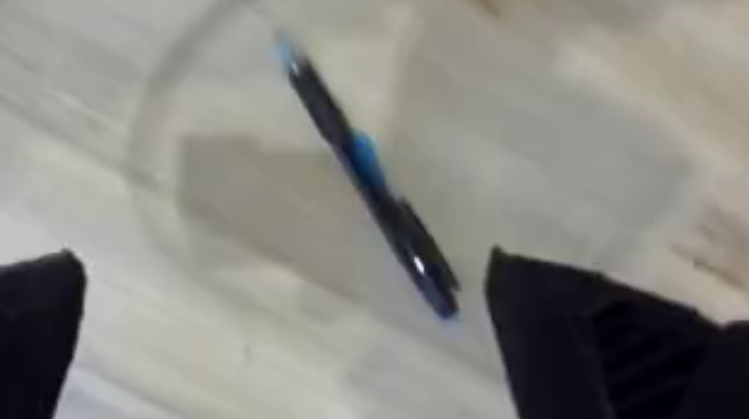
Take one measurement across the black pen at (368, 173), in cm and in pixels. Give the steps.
Actual span ≈ 13.7 cm
Opposite edges: (284, 37), (454, 311)
Span in the image = √((454 − 284)² + (311 − 37)²) = 322 px
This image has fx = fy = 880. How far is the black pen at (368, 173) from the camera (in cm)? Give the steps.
Depth = focal length × actual span ÷ span in the image = 880 × 13.7 ÷ 322 = 37.4 cm
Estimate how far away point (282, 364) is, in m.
0.397
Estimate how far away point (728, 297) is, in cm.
38.2
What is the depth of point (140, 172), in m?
0.376
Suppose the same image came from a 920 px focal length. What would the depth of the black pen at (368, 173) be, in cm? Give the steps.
Depth = focal length × actual span ÷ span in the image = 920 × 13.7 ÷ 322 = 39.1 cm
